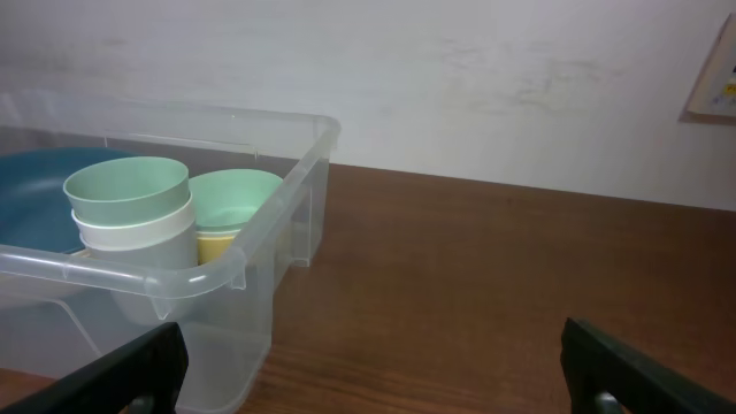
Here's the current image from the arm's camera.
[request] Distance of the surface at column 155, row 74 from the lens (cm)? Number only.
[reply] 62.3
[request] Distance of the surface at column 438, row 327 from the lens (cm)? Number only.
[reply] 32.8
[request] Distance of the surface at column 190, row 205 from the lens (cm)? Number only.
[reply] 28.2
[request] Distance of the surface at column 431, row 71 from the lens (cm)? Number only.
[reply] 54.9
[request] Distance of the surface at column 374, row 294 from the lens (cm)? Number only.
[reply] 36.1
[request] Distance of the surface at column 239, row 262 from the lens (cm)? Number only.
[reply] 19.1
